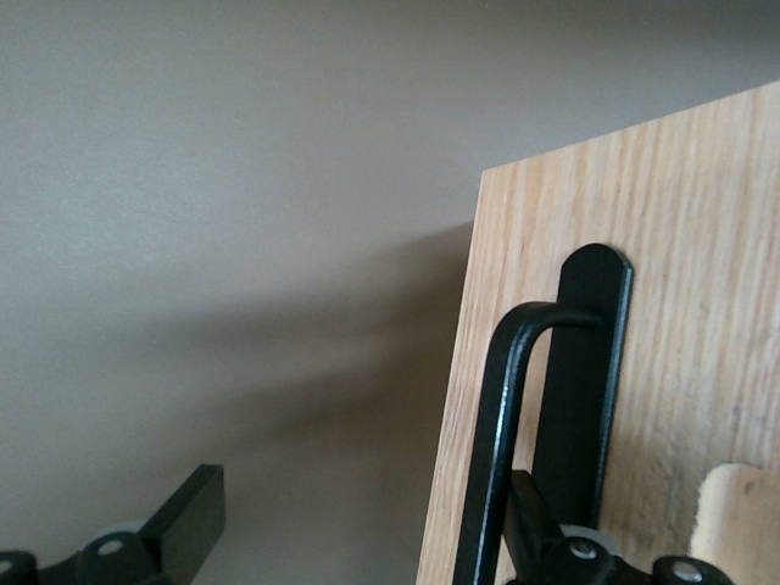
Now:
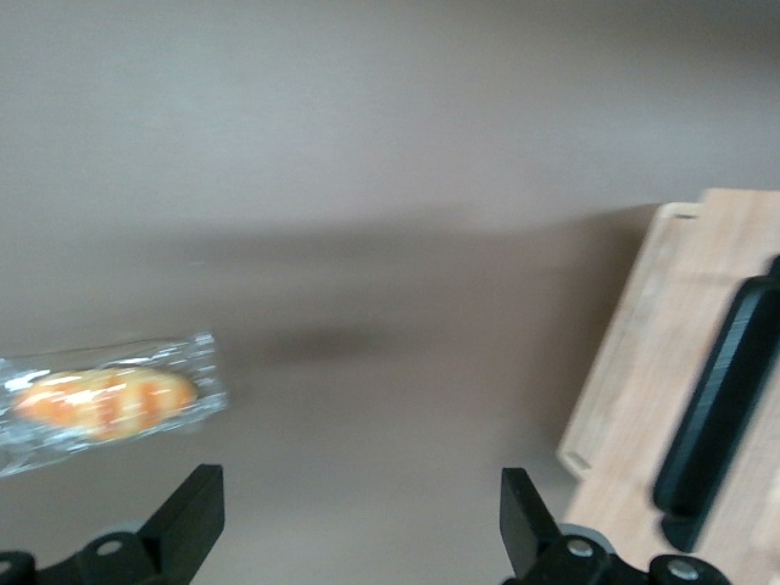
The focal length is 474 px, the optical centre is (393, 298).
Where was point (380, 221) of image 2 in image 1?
[59, 316]
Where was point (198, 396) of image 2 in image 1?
out of view
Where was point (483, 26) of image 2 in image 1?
[166, 25]
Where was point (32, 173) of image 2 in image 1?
out of view
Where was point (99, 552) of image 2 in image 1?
on the gripper
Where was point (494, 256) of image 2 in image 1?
[265, 334]
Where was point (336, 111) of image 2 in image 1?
out of view
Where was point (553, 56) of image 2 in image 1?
[288, 57]
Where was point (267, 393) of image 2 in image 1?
out of view
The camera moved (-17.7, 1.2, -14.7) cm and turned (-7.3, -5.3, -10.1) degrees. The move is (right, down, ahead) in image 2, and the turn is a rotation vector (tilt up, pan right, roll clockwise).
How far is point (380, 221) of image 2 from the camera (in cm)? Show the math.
Same point in image 1: (59, 316)
Lens distortion: small
Without the rotation = (59, 316) rotated by (7.3, 5.3, 10.1) degrees = (125, 204)
Parallax in x = 125 - 380 = -255 px
Pixels from centre = 125 - 393 = -268 px
Depth = (focal length * move right - pixels from centre * move ahead) / parallax = (474 * (-17.7) - (-268) * (-14.7)) / (-255) = (-8389.8 - 3939.6) / (-255) = -12329.4 / (-255) = 48.4 cm
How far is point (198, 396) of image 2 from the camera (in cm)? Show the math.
Same point in image 1: out of view, so can't triangulate
Depth by eye ~ 46.8 cm
